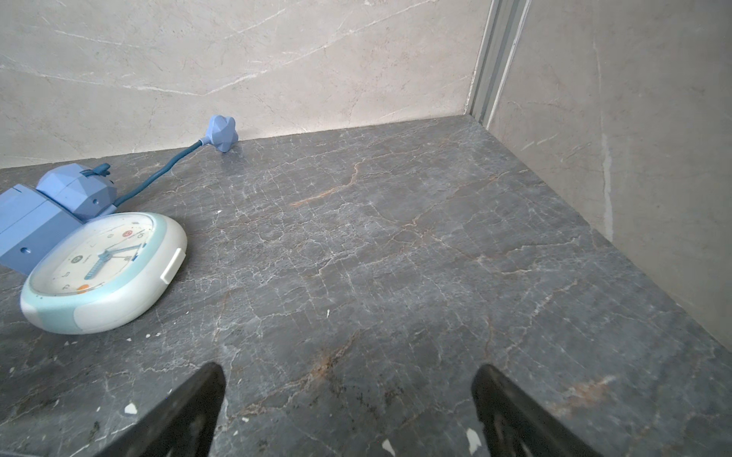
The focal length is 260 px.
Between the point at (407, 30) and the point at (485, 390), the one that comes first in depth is the point at (485, 390).
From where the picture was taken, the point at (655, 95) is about 233 mm away.
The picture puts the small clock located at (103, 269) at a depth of 196 mm.
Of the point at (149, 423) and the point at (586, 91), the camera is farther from the point at (586, 91).
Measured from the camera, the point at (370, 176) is 317 mm away.
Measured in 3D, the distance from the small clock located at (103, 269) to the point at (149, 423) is 191 mm.
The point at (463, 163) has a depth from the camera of 325 mm.
